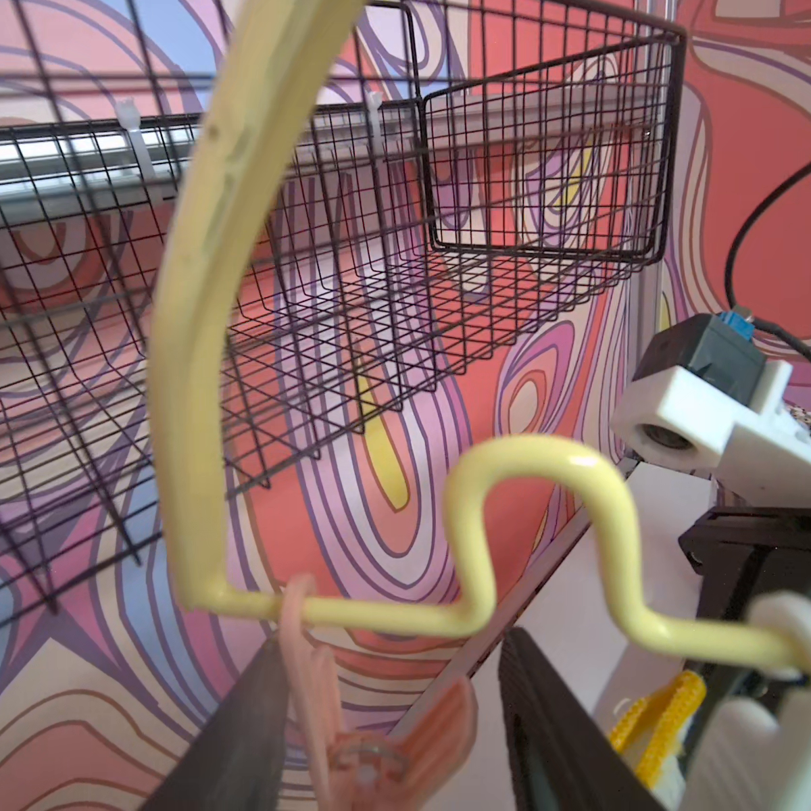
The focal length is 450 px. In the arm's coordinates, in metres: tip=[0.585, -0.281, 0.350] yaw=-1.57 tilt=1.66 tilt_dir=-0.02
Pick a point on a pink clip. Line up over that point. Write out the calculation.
Pink clip: at (436, 717)
Spot straight below the gripper: (397, 654)
Error right in the picture ≈ 0.005 m
Error up in the picture ≈ -0.001 m
Picture right, in the arm's axes = (cos(yaw), sin(yaw)) = (cos(-1.57), sin(-1.57)) = (0.001, -1.000)
Picture up, in the arm's axes = (-sin(yaw), cos(yaw)) = (1.000, 0.001)
Move = error right × picture right + error up × picture up = 0.005 × (0.001, -1.000) + (-0.001) × (1.000, 0.001) = (-0.001, -0.005) m
Goal = tip + move = (0.585, -0.281) + (-0.001, -0.005) = (0.584, -0.286) m
Length of the move = √((-0.001)² + (-0.005)²) = 0.005 m
Lined up before moving (within 0.02 m)? 0.005 < 0.02, so yes
